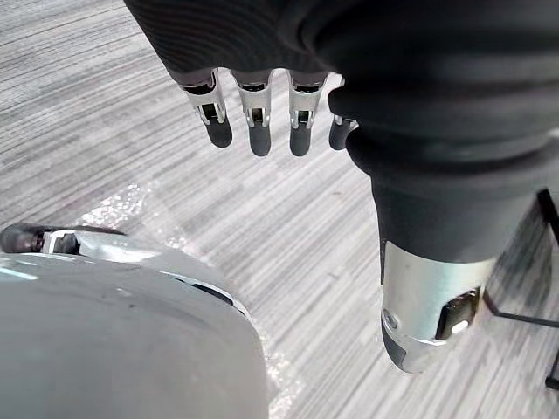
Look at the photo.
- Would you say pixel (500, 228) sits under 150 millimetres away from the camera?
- yep
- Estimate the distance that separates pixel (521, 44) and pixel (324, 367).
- 811 millimetres
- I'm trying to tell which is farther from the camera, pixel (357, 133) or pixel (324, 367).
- pixel (324, 367)
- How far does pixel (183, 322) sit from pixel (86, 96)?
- 604 millimetres
